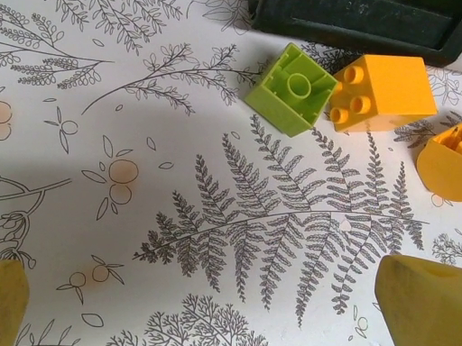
To centre the orange lego at column 378, row 93 by trimming the frame, which side should I trim, right or left? left
Counting pixel columns from the left edge, does the green lego at column 297, row 90 sit in a lower-numbered column than the orange lego at column 378, row 93? yes
